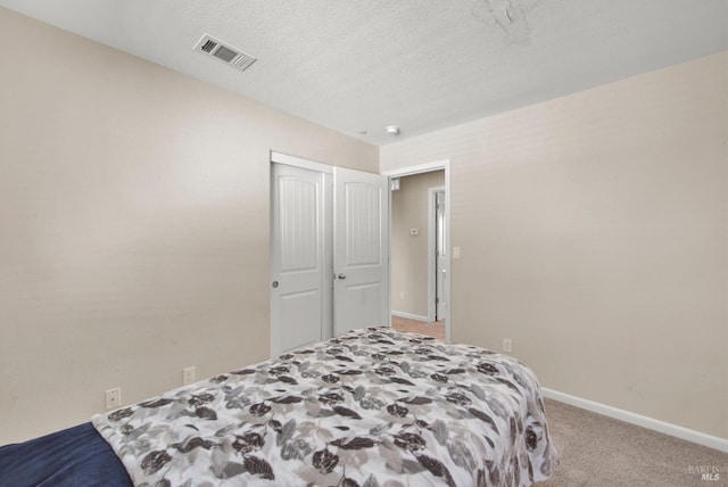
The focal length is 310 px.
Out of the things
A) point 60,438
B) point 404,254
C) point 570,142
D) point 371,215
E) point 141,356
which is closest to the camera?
point 60,438

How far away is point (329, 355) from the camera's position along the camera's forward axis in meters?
1.62

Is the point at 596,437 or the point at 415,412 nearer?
the point at 415,412

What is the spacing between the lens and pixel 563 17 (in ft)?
5.38

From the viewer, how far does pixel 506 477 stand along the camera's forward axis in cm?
102

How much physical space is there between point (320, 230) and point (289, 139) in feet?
3.01

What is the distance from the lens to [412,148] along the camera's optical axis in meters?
3.54

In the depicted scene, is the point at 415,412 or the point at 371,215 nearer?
the point at 415,412

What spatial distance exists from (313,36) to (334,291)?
2223 mm

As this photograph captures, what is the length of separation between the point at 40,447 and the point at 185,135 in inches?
76.2

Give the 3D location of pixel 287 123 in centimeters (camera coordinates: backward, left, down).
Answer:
(-286, 71, -111)

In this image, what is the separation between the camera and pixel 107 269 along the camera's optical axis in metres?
1.90

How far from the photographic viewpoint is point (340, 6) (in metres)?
1.56

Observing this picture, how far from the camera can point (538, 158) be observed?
263 centimetres

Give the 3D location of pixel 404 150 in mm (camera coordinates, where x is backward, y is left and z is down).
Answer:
(-3619, -472, -1083)

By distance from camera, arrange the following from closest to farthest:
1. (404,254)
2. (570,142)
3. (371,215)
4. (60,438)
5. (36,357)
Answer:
(60,438) → (36,357) → (570,142) → (371,215) → (404,254)

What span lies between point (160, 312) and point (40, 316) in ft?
1.88

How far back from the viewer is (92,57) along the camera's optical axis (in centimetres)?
185

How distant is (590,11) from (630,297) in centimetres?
185

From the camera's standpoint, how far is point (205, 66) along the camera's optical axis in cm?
212

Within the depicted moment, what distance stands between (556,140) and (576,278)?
1128 millimetres

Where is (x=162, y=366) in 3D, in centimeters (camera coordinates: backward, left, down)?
(-211, 137, 84)
